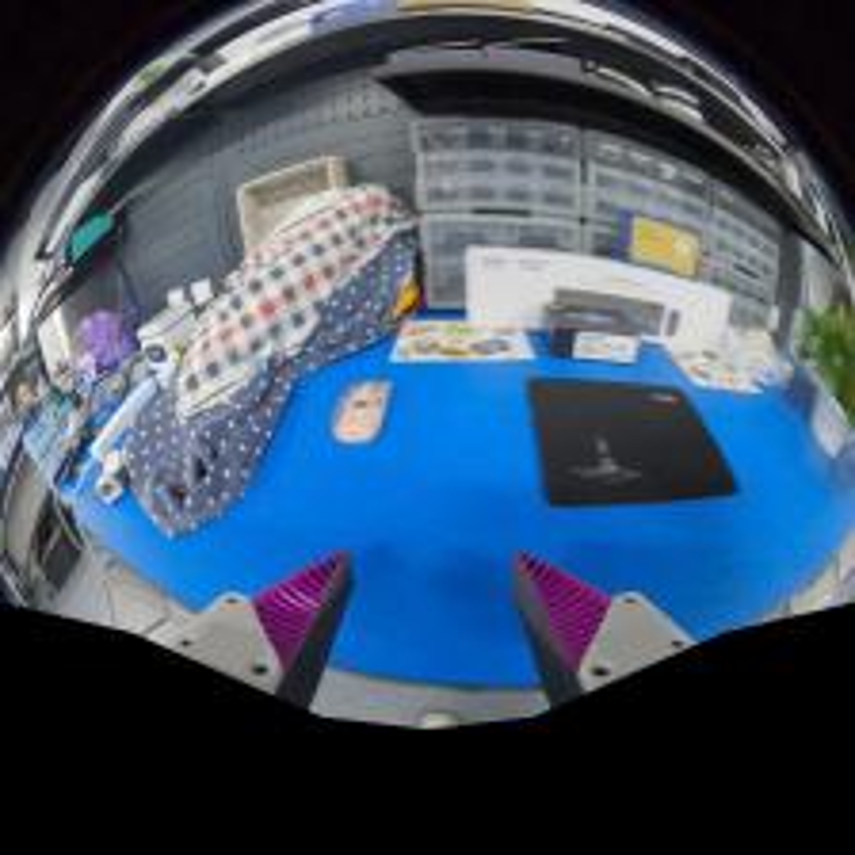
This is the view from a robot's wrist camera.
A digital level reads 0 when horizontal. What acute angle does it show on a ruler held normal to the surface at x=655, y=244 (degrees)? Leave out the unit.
1
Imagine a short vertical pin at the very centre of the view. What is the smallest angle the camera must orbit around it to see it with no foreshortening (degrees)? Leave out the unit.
40
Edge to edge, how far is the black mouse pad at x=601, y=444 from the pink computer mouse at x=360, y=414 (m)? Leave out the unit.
0.167
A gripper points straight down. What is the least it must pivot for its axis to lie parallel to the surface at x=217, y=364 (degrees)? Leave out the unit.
23
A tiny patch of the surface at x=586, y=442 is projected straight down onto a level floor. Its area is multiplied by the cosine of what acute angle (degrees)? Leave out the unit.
1
